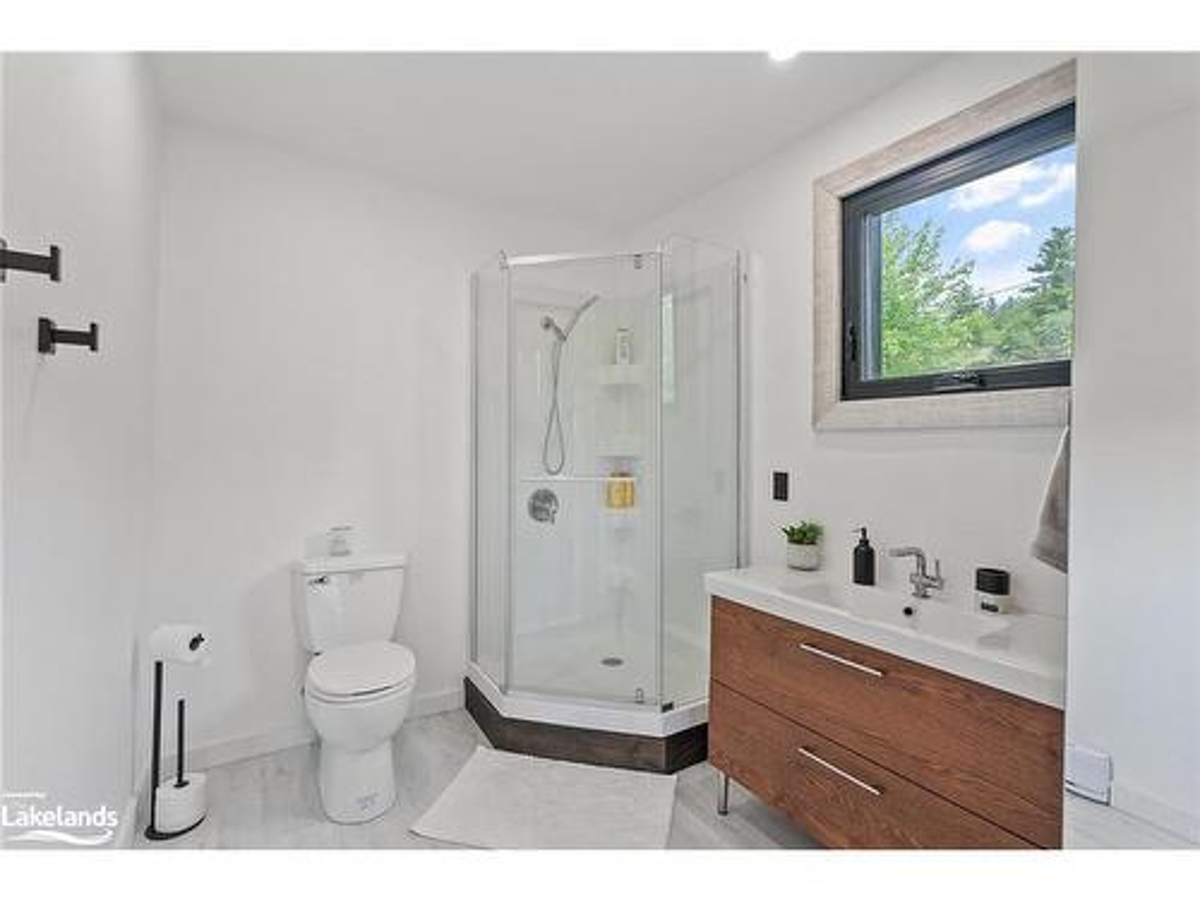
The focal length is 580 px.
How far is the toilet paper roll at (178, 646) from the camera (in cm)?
178.6
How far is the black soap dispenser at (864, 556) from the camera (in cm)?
192.7
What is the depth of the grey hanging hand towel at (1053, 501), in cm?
135.2
